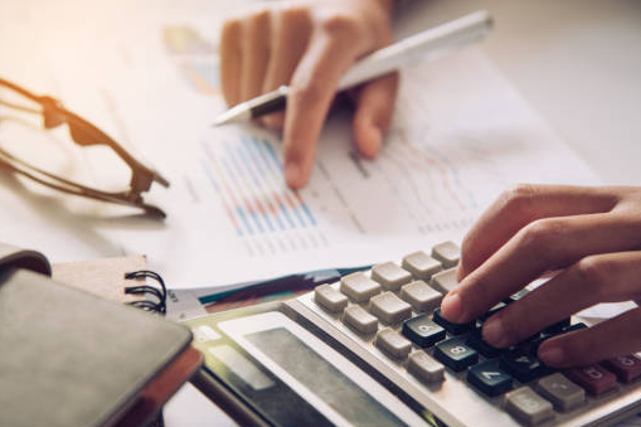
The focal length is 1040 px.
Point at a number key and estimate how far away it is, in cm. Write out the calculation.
Pixel: (422, 331)
Opposite edges: (403, 326), (445, 335)
Size in the image = sqrt((445 - 403)**2 + (335 - 326)**2) = 43 px
Physical size ~ 1.5 cm
Distance = focal length * physical size / size in the image = 1040 * 1.5 / 43 = 36.3 cm
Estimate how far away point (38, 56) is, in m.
0.538
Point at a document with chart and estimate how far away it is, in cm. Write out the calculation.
Pixel: (348, 187)
Opposite edges: (129, 236), (552, 134)
Size in the image = sqrt((552 - 129)**2 + (236 - 134)**2) = 435 px
Physical size ~ 20.2 cm
Distance = focal length * physical size / size in the image = 1040 * 20.2 / 435 = 48.3 cm
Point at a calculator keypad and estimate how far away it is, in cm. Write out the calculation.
Pixel: (461, 347)
Opposite edges: (320, 286), (612, 389)
Size in the image = sqrt((612 - 320)**2 + (389 - 286)**2) = 310 px
Physical size ~ 10.8 cm
Distance = focal length * physical size / size in the image = 1040 * 10.8 / 310 = 36.2 cm
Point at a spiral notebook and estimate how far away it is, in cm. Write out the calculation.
Pixel: (116, 280)
Opposite edges: (53, 266), (166, 291)
Size in the image = sqrt((166 - 53)**2 + (291 - 266)**2) = 116 px
Physical size ~ 4.2 cm
Distance = focal length * physical size / size in the image = 1040 * 4.2 / 116 = 37.7 cm
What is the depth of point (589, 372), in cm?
35.7
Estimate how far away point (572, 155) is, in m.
0.507
